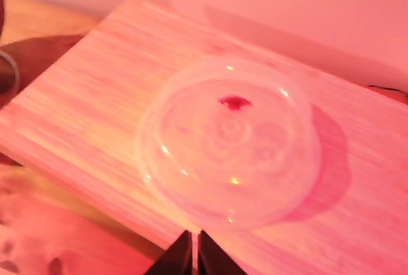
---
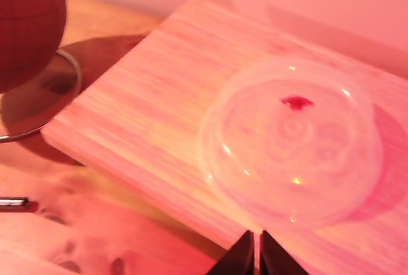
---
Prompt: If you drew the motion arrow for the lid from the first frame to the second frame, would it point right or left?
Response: Right

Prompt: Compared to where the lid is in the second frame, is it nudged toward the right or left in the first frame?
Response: Left

